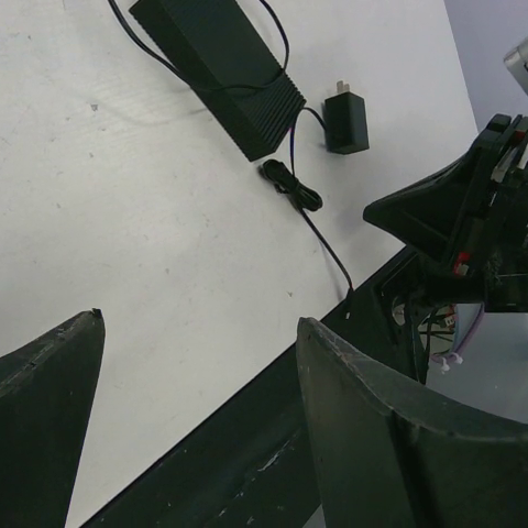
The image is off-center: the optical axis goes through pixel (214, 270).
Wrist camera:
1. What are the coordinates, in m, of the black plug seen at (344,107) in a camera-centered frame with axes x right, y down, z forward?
(0.119, -0.147, 0.430)
